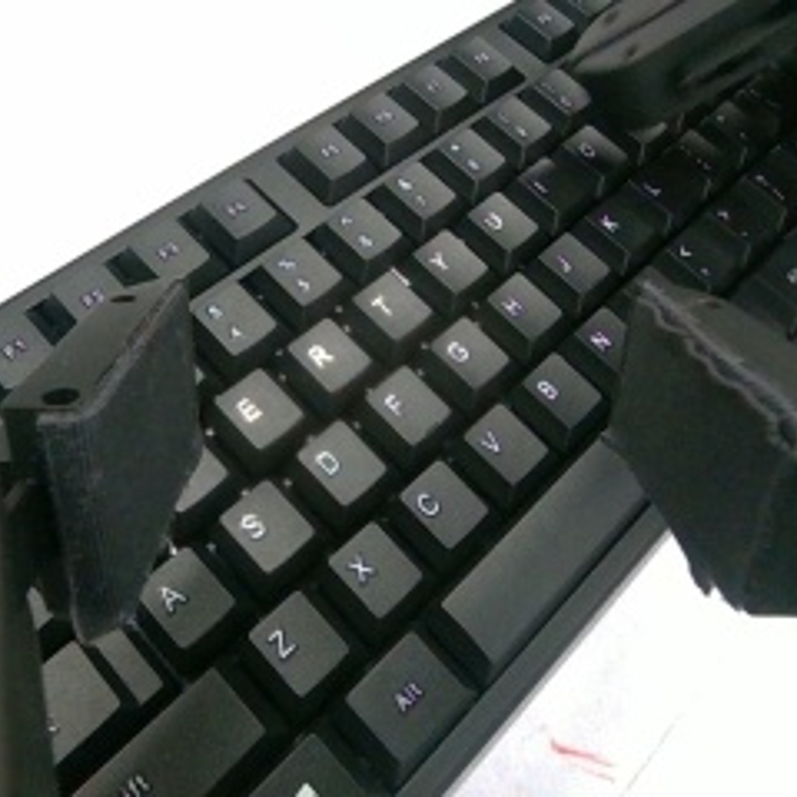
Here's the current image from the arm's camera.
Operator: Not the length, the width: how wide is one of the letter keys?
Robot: 1.5 cm
